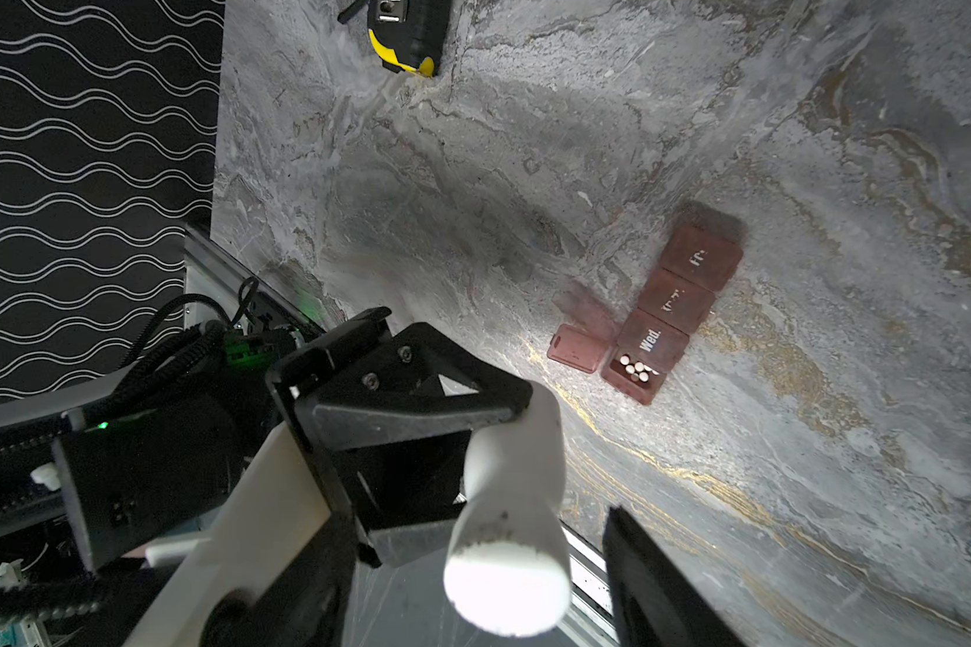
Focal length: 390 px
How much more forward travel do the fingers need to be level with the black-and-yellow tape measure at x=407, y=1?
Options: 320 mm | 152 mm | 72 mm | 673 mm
320 mm
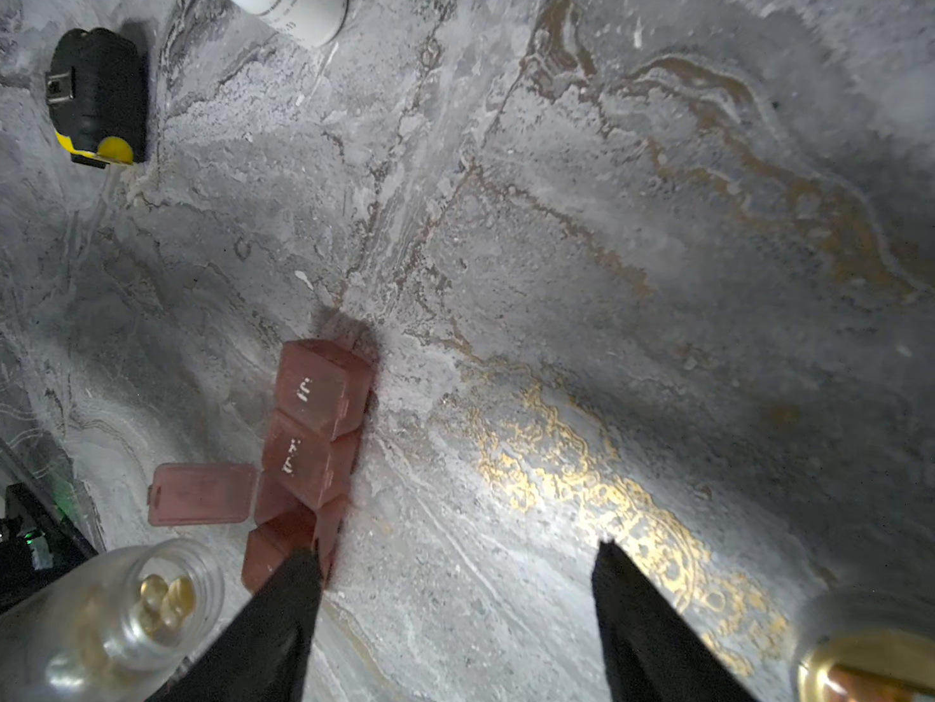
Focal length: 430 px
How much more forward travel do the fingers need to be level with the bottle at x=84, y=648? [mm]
19 mm.
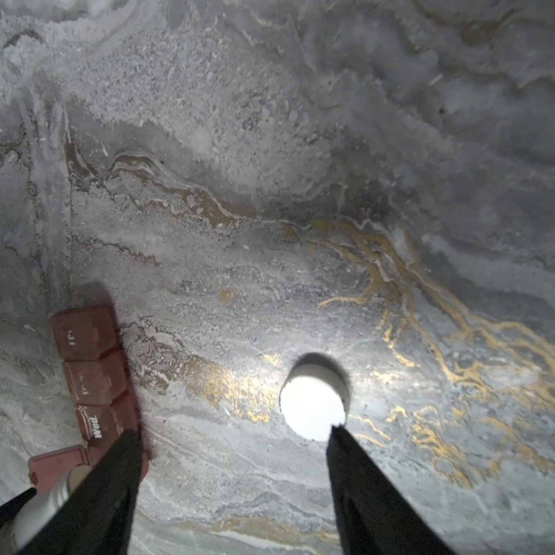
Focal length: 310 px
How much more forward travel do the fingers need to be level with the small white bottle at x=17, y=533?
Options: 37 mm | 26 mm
37 mm
